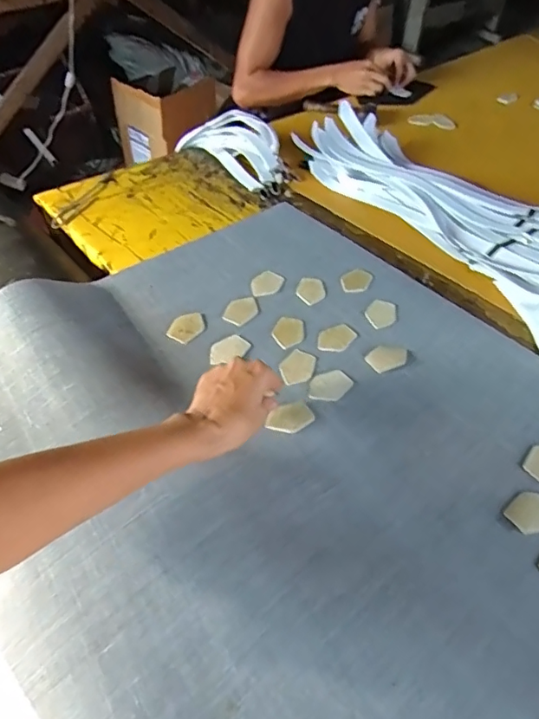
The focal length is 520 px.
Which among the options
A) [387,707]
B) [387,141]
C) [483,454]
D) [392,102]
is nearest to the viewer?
[387,707]

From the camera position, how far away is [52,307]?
2.064 ft

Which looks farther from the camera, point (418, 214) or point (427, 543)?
point (418, 214)

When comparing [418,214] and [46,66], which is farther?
[46,66]

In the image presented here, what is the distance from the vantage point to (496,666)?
423 millimetres

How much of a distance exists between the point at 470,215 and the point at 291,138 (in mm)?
357

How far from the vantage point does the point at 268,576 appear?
17.38 inches

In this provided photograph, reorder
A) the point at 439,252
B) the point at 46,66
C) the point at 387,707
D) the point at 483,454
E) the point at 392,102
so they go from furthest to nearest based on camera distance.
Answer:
1. the point at 46,66
2. the point at 392,102
3. the point at 439,252
4. the point at 483,454
5. the point at 387,707

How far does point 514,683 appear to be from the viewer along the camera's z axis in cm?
41.6

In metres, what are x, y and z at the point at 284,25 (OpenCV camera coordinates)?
(0.038, -0.837, 1.313)

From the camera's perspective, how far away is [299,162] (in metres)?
0.988

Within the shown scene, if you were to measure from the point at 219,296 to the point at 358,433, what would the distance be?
0.276 metres

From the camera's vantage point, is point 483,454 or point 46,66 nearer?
point 483,454

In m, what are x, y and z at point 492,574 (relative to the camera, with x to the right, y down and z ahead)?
(0.203, 0.196, 0.476)

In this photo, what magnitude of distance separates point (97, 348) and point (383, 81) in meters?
1.082

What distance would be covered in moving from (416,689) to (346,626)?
6.7 centimetres

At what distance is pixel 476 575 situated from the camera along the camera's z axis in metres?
0.473

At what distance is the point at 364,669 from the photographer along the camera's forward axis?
0.408 m

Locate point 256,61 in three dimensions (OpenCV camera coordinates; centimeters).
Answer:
(-3.2, -76.7, 134.9)

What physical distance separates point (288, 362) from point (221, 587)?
0.288 meters

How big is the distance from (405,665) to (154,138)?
8.440 feet

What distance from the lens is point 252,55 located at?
1.333m

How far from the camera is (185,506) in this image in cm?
46.8
